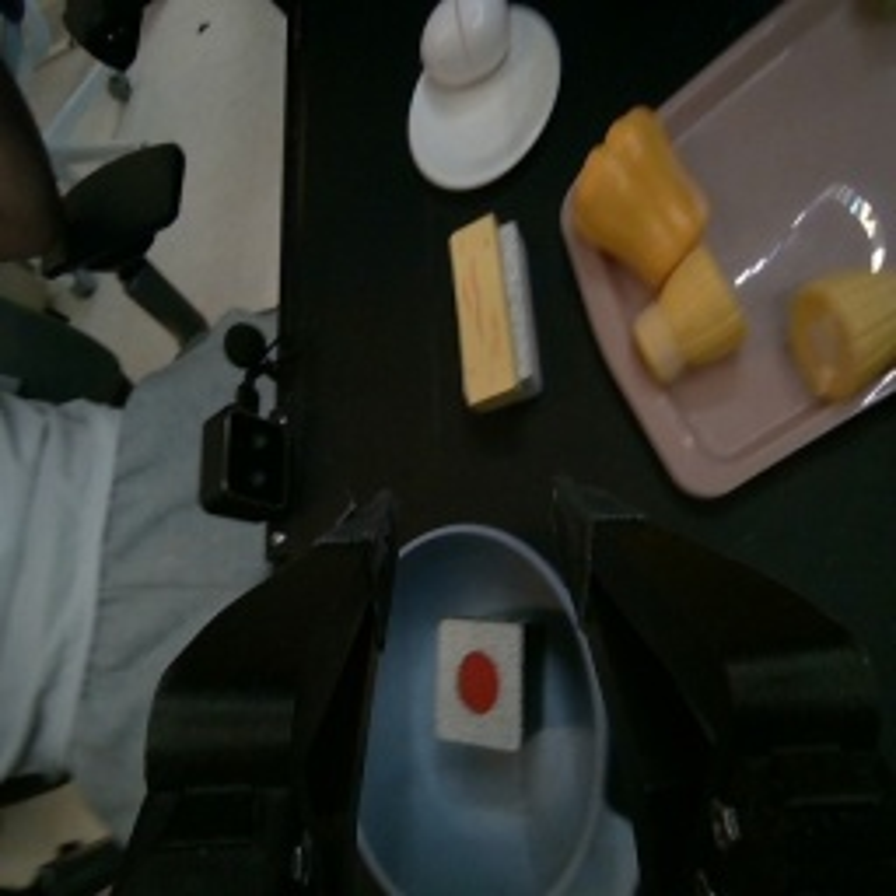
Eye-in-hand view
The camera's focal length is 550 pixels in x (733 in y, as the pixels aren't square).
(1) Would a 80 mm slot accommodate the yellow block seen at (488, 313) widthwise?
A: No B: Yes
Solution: B
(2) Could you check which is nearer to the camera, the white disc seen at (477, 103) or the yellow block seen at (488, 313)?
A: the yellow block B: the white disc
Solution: A
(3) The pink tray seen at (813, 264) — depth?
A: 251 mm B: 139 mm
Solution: A
